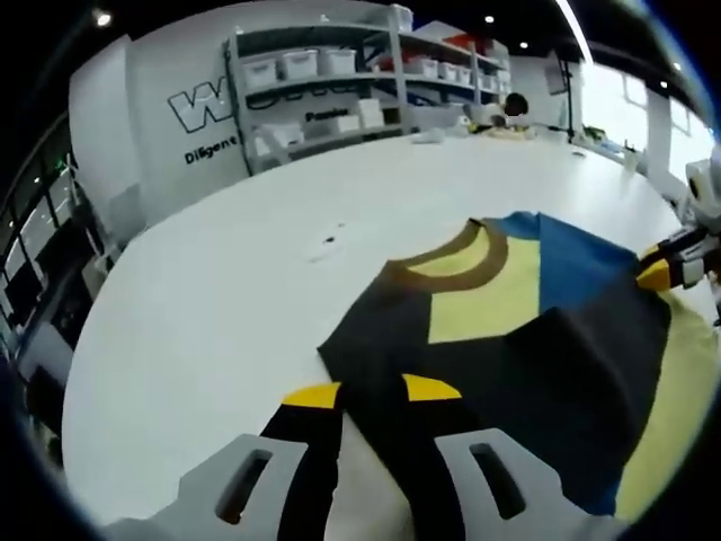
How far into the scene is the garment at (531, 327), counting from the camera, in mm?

117 millimetres

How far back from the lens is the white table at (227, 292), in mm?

214 millimetres

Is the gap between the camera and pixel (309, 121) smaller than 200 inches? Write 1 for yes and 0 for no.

1

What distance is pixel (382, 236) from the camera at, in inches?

10.1 inches

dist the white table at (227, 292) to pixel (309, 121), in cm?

253.3 centimetres

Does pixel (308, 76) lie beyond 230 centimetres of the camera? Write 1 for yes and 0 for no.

0

